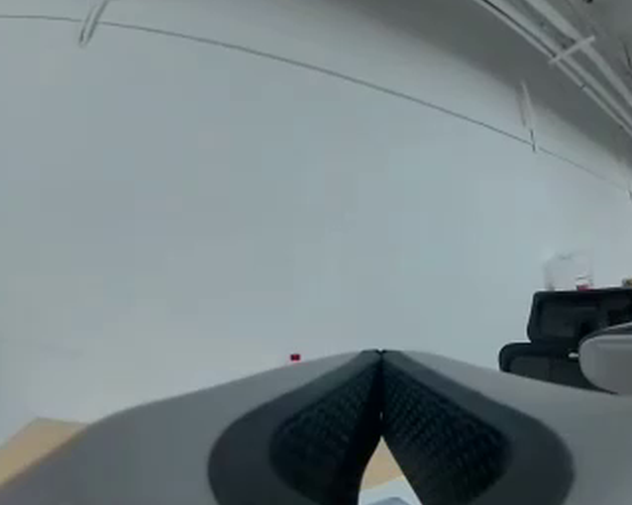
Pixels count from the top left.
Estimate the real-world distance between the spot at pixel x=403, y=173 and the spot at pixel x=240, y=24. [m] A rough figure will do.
0.96 metres
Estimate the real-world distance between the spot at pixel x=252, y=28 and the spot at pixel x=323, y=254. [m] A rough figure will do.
0.99 metres
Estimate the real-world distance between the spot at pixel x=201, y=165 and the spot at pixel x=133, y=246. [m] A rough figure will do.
0.33 metres
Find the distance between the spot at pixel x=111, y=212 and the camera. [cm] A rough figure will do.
86 centimetres
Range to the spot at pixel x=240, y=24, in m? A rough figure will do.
1.06 metres
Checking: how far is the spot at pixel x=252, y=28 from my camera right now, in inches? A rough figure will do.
42 inches
